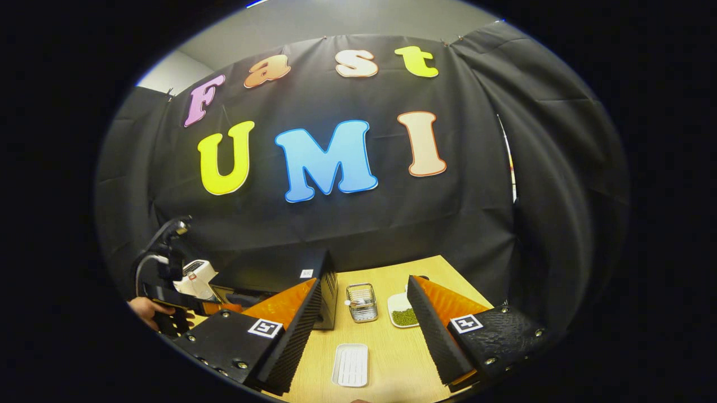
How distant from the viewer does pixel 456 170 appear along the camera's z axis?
650 mm

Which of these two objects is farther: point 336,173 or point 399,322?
point 336,173

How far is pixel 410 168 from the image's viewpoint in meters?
0.64

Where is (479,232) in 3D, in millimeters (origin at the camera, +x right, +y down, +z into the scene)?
(526, 148, 644)

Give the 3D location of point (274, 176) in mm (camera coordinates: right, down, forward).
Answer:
(-307, -106, 606)

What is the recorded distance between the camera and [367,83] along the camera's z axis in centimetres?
58.3

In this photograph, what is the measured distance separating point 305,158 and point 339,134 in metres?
0.16

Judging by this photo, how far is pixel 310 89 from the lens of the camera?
0.57m

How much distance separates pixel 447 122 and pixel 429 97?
0.487 feet

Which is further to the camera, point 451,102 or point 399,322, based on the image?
point 451,102

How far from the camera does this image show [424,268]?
60.4cm

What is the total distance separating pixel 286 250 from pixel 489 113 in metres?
1.06

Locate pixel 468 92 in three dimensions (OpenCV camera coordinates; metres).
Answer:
(0.513, -0.589, 0.579)

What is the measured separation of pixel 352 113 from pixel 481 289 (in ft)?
3.31

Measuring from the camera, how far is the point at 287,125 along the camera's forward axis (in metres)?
0.58

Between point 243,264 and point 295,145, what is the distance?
49.2 cm

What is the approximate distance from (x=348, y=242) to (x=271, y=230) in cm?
30.4

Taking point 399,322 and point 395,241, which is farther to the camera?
point 395,241

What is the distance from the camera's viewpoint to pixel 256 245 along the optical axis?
2.069 ft

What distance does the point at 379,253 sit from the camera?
671mm

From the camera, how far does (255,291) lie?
1.046 feet
